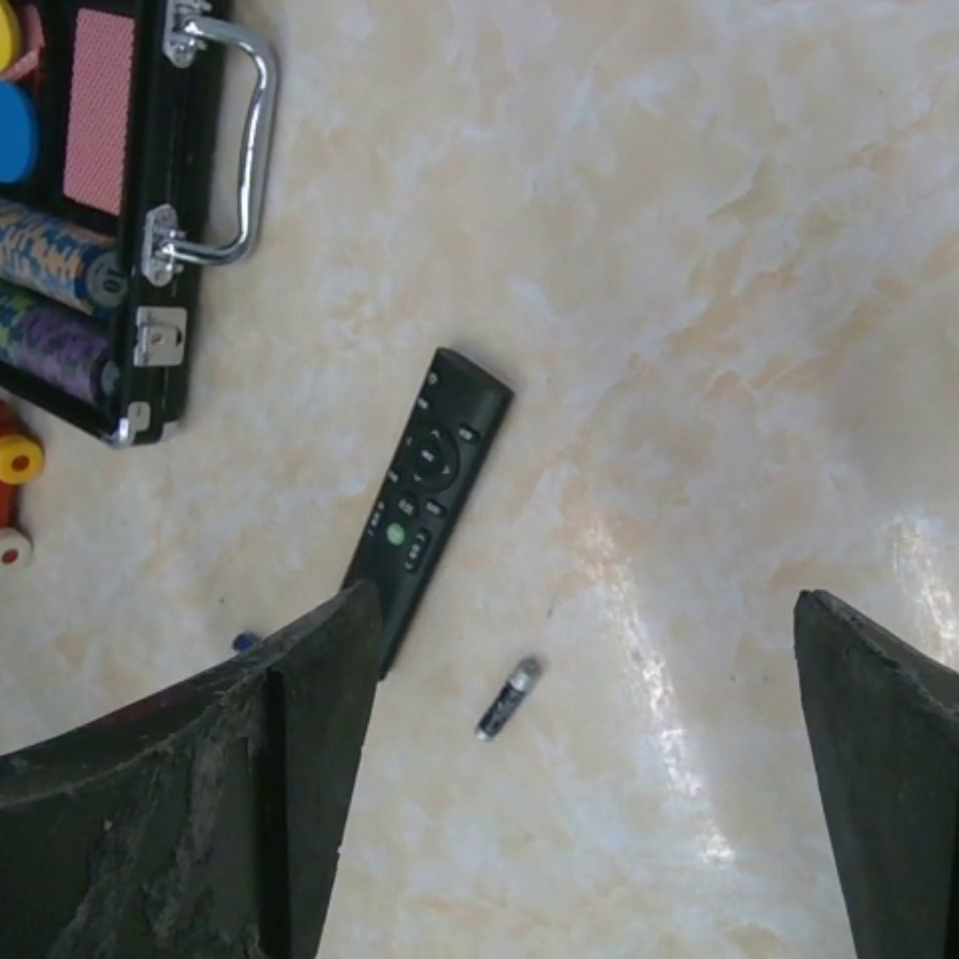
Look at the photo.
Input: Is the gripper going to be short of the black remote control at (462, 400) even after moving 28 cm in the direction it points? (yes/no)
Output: No
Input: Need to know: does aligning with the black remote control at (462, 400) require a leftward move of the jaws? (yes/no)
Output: Yes
